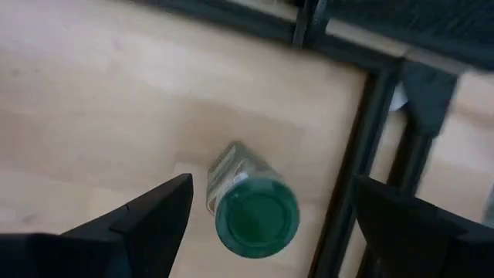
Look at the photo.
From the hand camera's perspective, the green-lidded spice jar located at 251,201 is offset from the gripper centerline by 1.8 cm down.
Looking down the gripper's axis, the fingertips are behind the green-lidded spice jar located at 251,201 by 1.3 cm.
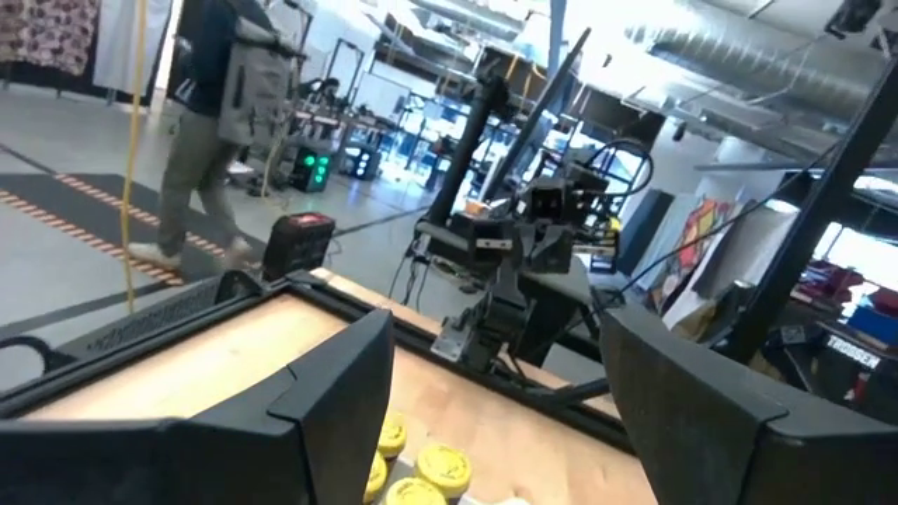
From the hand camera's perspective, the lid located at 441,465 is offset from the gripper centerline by 23.9 cm down.
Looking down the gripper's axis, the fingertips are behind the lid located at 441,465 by 20.2 cm.
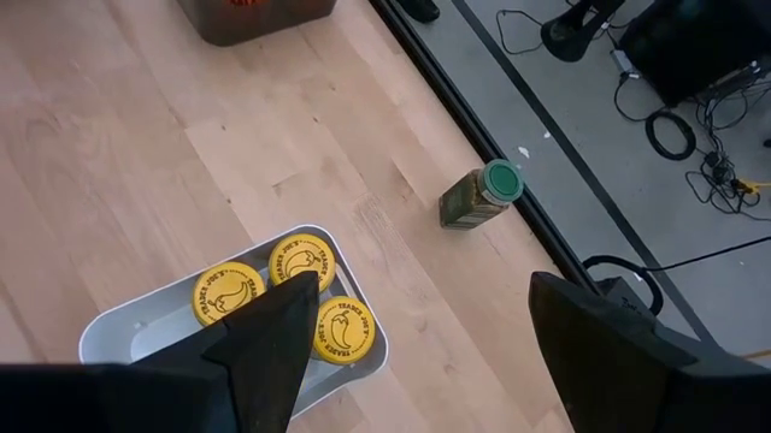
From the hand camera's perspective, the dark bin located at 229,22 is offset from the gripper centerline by 10.9 cm up.
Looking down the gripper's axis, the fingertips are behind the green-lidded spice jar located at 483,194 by 27.0 cm.
